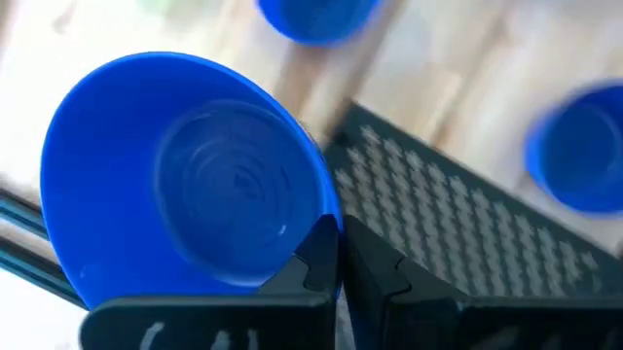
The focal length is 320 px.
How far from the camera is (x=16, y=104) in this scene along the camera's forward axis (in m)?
0.347

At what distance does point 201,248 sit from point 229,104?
0.072 metres

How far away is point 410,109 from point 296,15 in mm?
156

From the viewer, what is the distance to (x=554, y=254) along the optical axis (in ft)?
1.087

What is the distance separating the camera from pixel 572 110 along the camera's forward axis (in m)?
0.326

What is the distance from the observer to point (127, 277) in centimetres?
13.4

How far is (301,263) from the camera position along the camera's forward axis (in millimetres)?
69

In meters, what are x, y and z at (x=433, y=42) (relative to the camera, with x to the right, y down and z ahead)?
(0.126, -0.142, 0.329)

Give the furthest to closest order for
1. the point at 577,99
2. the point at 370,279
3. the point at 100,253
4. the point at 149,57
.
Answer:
1. the point at 577,99
2. the point at 100,253
3. the point at 149,57
4. the point at 370,279

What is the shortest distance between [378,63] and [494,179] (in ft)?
0.573

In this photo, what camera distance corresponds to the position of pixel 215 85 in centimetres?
12.3

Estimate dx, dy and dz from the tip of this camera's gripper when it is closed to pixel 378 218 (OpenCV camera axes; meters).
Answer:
(0.059, 0.024, 0.227)

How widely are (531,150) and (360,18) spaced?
220 mm

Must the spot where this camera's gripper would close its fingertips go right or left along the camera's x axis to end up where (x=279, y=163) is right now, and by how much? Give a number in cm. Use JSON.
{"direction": "left", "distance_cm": 2.5}

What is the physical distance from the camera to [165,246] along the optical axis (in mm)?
151

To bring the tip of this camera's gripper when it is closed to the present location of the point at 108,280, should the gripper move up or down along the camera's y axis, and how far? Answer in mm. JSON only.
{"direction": "down", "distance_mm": 23}

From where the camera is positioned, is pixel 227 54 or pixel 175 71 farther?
pixel 227 54

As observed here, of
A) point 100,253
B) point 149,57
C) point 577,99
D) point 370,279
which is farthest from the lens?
point 577,99

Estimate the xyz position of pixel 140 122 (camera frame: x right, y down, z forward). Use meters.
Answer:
(-0.073, -0.024, 0.133)

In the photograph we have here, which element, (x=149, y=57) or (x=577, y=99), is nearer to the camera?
(x=149, y=57)

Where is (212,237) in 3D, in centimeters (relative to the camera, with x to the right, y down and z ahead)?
(-4.9, 2.9, 15.4)

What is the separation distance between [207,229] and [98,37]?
0.316 meters

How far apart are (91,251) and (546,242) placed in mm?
397

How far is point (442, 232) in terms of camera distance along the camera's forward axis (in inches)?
13.15

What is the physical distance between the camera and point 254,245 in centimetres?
15.2

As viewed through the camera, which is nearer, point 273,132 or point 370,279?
point 370,279

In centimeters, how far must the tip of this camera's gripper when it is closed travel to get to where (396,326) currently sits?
5.4
